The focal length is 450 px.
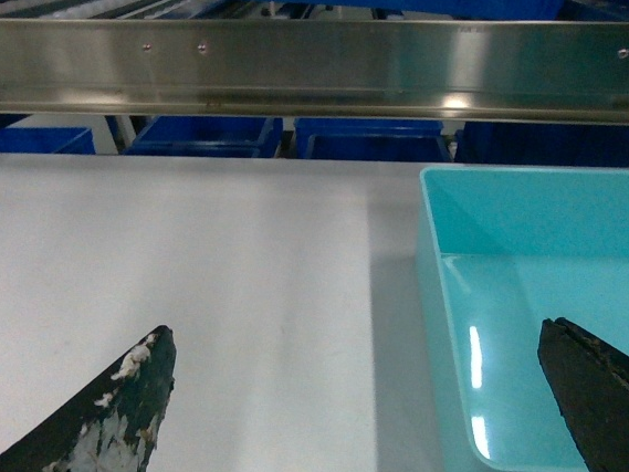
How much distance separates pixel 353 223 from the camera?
48.1 cm

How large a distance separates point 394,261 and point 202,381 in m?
0.21

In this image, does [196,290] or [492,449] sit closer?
[492,449]

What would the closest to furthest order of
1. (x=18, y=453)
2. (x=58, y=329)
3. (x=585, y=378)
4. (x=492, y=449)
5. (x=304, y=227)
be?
(x=18, y=453)
(x=585, y=378)
(x=492, y=449)
(x=58, y=329)
(x=304, y=227)

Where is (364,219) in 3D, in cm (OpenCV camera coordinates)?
(5.4, -1.8, 48.7)

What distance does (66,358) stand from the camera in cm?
36.7

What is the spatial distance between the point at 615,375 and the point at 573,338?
0.043 feet

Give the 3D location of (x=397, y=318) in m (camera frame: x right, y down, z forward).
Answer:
(0.072, 0.073, 0.389)

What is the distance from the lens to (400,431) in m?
0.32

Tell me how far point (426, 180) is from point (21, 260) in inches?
15.93

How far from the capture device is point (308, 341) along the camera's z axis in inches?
14.74

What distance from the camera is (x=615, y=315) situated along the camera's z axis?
15.14 inches

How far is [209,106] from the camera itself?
48.4 centimetres

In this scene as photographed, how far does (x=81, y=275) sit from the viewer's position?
43.5 centimetres

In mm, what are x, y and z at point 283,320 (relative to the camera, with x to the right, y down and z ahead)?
(-27, 74, 391)

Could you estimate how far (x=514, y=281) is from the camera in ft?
1.35

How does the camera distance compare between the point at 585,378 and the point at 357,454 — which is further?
the point at 357,454

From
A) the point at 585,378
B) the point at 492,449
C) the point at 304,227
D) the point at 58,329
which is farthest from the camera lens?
the point at 304,227

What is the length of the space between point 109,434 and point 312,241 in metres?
0.39

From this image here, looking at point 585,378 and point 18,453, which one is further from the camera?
point 585,378

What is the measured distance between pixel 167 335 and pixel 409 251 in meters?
0.38

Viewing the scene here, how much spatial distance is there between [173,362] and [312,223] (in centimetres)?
38.6

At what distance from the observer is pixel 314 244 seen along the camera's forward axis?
459 mm
